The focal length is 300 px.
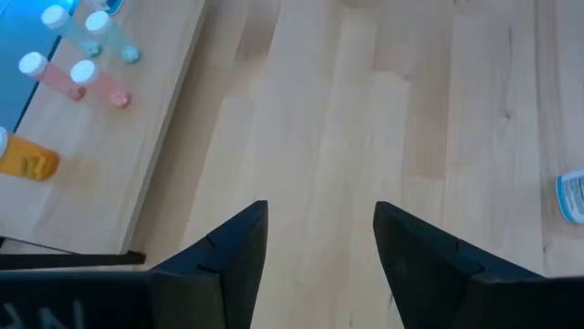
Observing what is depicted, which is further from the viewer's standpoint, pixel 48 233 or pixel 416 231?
pixel 48 233

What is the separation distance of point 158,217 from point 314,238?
19.1 cm

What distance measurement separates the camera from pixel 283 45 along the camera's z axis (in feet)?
1.33

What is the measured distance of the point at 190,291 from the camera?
0.05 metres

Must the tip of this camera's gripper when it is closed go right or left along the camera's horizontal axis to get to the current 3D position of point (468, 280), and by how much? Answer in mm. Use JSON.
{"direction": "right", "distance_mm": 23}

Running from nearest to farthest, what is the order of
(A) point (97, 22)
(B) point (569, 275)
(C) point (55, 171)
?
(B) point (569, 275) < (A) point (97, 22) < (C) point (55, 171)

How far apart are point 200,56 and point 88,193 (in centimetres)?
23.0

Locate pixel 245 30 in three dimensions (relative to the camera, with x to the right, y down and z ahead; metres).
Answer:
(-0.071, -0.197, 0.424)

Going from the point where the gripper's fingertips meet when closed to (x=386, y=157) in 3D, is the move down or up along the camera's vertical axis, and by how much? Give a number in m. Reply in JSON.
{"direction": "up", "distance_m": 0.030}

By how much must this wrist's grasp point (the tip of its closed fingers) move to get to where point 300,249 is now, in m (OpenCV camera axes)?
(-0.003, 0.070, 0.213)

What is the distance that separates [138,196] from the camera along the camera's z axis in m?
0.32

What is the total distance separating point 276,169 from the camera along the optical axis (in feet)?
1.16

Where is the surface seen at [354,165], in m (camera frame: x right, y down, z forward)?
(0.069, -0.002, 0.341)

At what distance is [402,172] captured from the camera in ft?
1.08

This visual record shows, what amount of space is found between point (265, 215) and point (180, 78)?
1.059ft

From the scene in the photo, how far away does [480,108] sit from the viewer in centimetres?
34.0

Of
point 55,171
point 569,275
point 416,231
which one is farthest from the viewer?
point 55,171

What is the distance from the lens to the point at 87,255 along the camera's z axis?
260 mm

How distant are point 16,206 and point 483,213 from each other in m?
0.52

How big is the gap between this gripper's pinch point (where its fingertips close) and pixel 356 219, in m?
0.22

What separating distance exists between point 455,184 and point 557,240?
106mm

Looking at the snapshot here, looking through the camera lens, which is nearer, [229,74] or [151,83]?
[151,83]

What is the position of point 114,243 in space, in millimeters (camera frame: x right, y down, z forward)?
(-188, 79, 307)

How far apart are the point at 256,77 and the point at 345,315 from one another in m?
0.31

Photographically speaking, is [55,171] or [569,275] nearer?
[569,275]

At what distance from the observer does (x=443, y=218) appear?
31.0cm

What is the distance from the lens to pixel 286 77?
390 mm
